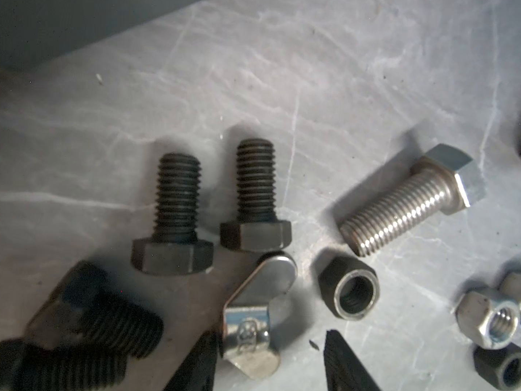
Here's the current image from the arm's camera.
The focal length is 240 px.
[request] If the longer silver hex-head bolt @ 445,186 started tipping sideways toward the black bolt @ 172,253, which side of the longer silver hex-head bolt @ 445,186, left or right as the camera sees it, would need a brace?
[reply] Left.
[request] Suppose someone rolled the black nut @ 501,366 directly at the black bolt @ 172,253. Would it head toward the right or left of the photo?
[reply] Left.
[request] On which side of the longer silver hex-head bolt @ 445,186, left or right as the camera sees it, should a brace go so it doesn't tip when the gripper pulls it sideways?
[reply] Left.
